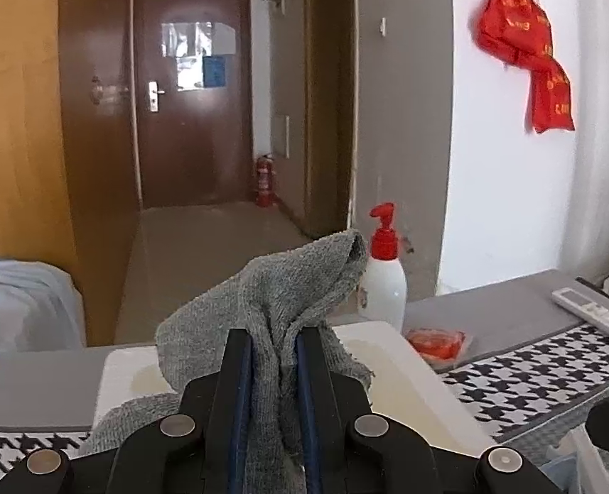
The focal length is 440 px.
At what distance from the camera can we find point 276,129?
3.584 metres

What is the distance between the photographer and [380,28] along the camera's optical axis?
5.671ft

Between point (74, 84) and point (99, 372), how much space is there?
1.227 m

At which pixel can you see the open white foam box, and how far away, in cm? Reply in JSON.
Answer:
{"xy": [433, 394], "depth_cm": 20.9}

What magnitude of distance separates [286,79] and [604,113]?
7.445 feet

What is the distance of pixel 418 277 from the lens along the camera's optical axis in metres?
1.726

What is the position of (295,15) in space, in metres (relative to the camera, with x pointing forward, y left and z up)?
(2.794, 0.039, 1.632)

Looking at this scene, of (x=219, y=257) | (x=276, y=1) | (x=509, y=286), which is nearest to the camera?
(x=509, y=286)

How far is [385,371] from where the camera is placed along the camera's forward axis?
240 millimetres

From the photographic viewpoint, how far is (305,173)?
2.994m

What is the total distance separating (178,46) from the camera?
3.311 m

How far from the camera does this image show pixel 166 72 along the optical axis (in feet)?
11.028

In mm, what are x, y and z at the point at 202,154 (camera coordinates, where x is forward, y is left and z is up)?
(3699, 885, 809)

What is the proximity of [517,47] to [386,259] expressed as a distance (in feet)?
4.201

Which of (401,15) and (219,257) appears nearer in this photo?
(401,15)

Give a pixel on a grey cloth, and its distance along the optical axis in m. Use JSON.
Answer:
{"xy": [269, 302], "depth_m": 0.122}

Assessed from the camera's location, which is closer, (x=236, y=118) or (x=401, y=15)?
(x=401, y=15)

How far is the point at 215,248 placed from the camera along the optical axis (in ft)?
9.428

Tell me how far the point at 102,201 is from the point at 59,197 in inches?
24.27
